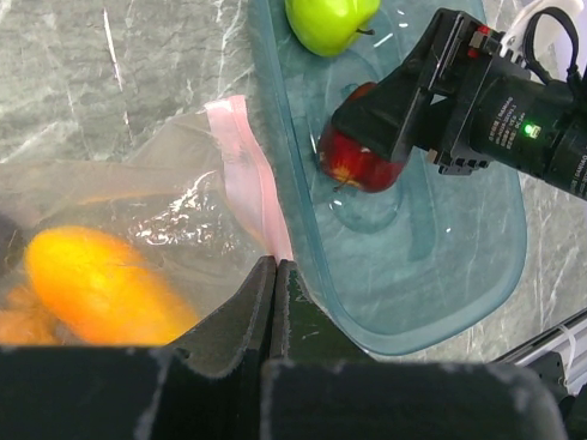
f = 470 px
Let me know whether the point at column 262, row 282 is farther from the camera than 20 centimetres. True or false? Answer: False
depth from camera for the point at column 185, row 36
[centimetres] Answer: 37.4 centimetres
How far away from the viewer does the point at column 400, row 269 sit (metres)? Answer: 0.474 metres
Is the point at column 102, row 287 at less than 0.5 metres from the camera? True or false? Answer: True
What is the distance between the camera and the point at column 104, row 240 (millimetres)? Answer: 270 millimetres
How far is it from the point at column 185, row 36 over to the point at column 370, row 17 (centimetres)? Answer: 15.4 centimetres
